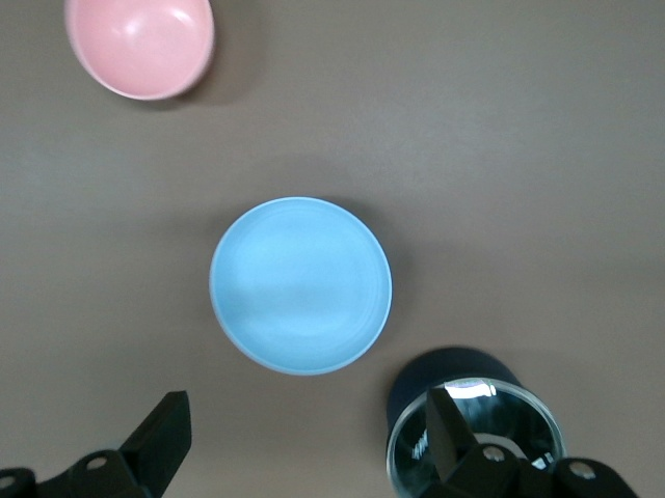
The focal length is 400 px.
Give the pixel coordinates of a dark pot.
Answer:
[473,426]

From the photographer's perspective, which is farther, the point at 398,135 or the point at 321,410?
the point at 321,410

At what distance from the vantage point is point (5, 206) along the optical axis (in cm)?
46.3

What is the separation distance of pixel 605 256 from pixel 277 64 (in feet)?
1.32

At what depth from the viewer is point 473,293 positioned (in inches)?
17.48

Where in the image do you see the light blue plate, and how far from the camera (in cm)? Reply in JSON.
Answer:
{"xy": [301, 283], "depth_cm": 45.4}

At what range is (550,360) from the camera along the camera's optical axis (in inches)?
17.73

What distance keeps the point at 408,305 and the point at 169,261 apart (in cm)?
27.8

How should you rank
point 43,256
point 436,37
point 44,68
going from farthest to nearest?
point 43,256 > point 44,68 > point 436,37

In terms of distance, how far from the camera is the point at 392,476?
15.44 inches

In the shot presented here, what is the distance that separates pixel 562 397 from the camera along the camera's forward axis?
0.46 m

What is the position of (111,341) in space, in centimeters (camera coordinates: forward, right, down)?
(48.4, -27.1, 11.1)

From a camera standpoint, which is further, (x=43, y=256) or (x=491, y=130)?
(x=43, y=256)

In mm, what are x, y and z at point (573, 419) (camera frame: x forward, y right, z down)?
(461, 275, 196)

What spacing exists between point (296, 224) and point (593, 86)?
33.3 centimetres

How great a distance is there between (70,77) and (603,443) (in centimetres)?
73.0

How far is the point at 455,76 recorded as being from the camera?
1.331 feet

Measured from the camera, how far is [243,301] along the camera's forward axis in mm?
457

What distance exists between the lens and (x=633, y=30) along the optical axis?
387 millimetres
